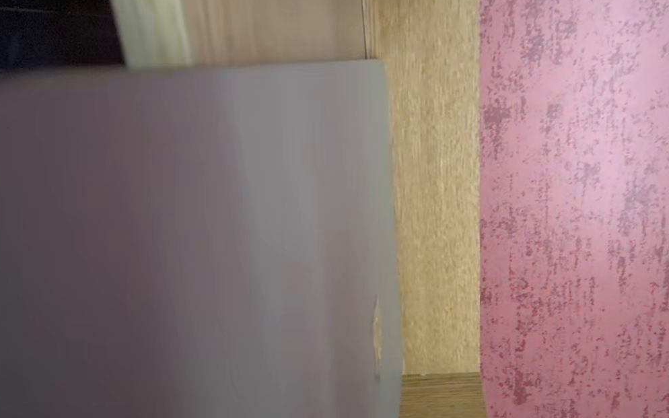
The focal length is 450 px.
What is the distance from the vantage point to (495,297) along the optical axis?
471mm

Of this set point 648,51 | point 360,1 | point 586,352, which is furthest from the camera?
point 586,352

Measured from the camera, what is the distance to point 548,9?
38.4 centimetres

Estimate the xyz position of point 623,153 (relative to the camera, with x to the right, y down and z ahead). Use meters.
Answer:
(0.278, -0.049, 0.404)

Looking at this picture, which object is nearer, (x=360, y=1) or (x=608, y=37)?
(x=360, y=1)

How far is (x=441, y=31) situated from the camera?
12.10 inches

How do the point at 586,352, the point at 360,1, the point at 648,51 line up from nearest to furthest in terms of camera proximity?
the point at 360,1 < the point at 648,51 < the point at 586,352

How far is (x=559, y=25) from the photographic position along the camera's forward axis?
38.6 centimetres

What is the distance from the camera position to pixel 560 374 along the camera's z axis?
48.0cm

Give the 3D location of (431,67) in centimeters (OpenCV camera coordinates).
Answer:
(7.1, -9.5, 31.6)

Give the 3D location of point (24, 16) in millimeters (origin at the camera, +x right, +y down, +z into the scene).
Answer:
(-136, -80, 217)

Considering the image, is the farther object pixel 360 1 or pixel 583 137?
pixel 583 137

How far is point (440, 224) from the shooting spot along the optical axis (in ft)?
1.158

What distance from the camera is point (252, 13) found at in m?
0.104

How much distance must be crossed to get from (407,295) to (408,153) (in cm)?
11.4

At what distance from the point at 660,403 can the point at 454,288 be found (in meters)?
0.312

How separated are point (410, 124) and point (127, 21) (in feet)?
0.898

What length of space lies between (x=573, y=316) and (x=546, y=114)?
20.5 cm

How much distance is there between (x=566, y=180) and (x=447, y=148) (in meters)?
0.168

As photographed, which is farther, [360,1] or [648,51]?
[648,51]

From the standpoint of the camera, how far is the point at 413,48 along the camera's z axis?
1.031 feet

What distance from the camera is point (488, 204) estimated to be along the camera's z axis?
0.445m

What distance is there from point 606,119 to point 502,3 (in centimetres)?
14.1
